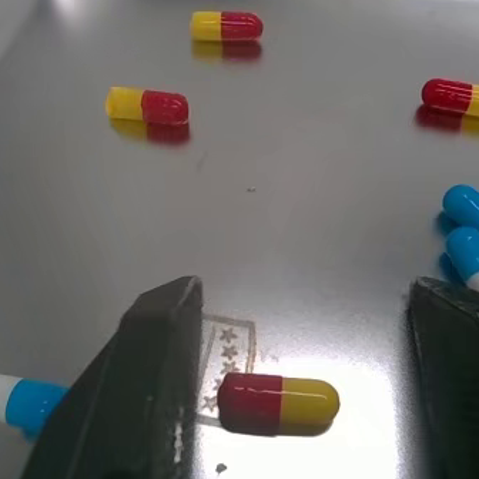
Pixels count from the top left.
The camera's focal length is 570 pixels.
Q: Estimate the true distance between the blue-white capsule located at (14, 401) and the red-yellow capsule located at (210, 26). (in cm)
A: 10.8 cm
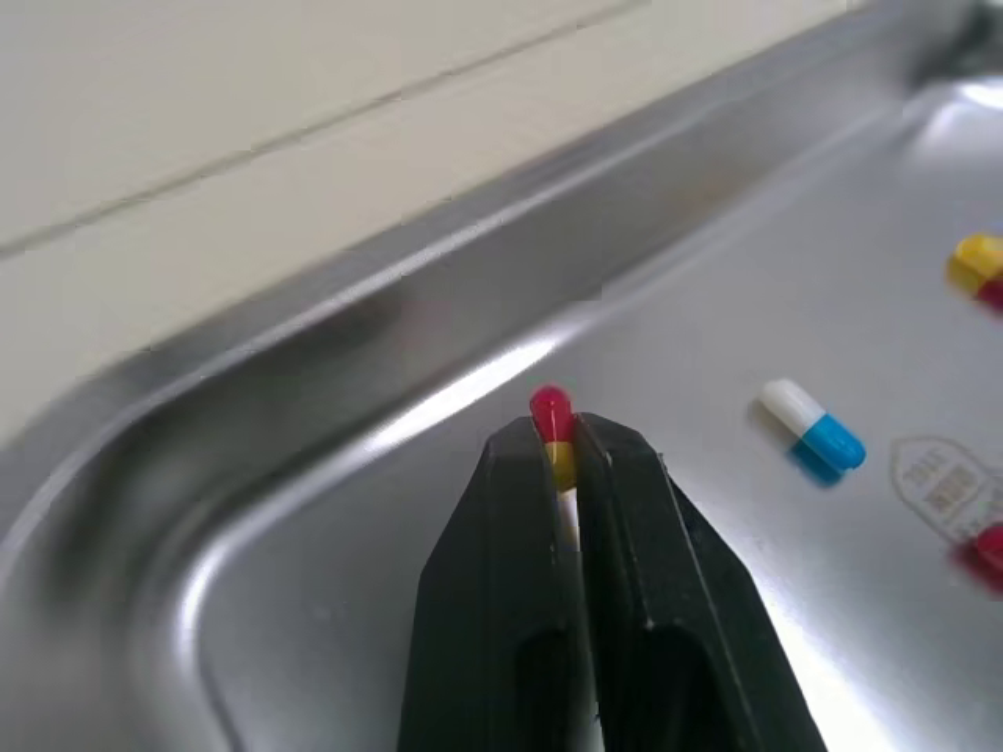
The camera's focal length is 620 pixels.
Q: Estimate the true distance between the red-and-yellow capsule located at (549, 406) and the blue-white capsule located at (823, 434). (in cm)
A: 6.0 cm
